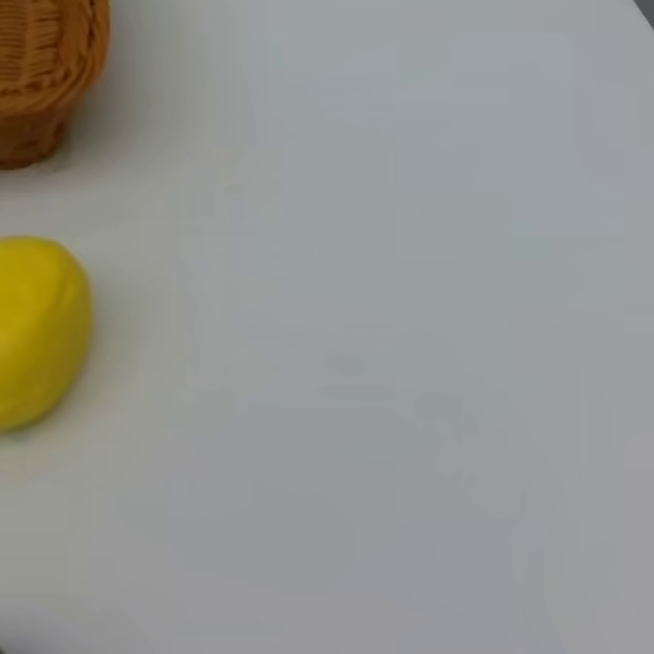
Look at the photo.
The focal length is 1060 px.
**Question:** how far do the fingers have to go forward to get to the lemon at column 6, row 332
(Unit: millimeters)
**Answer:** 260 mm along the approach axis.

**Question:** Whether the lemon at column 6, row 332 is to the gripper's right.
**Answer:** no

